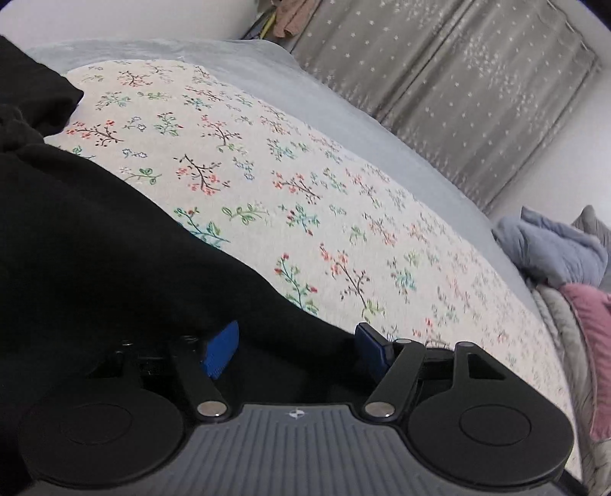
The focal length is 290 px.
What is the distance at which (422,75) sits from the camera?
1.51 meters

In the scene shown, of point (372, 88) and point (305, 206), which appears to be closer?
point (305, 206)

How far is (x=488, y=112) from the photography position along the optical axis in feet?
5.01

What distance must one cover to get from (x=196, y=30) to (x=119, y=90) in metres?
1.58

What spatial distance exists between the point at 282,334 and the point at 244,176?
6.88 inches

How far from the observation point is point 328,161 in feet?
1.26

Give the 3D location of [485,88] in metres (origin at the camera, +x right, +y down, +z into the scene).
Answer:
(1.373, -1.262, 1.433)

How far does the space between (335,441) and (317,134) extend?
1.555 ft

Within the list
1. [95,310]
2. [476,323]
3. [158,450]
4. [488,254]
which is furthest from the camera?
[488,254]

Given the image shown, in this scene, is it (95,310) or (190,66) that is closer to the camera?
(95,310)

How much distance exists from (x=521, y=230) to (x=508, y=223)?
0.249 ft

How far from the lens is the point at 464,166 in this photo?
1.82m

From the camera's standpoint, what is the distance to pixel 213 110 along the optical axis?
0.31m

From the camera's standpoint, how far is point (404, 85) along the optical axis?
1.60 metres

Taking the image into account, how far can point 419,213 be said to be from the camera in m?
0.46

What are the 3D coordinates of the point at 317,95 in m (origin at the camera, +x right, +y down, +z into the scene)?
(0.058, -0.490, 0.738)

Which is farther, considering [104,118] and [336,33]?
[336,33]

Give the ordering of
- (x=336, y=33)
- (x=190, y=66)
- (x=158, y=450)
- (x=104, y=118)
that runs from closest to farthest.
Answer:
(x=158, y=450) → (x=104, y=118) → (x=190, y=66) → (x=336, y=33)

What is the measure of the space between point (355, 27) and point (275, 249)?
82.29 inches

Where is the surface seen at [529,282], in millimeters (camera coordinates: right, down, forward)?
(838, 80, 767)

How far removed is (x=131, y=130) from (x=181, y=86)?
6.21 inches

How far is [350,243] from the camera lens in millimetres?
277

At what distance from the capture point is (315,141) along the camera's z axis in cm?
41.7
